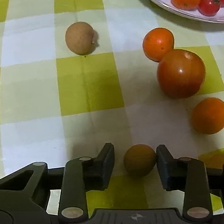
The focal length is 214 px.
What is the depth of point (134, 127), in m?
0.181
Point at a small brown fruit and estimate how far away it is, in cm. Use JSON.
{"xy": [139, 161], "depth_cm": 15.4}
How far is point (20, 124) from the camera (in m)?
0.159
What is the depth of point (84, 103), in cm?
17.9
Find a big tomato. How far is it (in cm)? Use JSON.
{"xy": [180, 73], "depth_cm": 17.0}
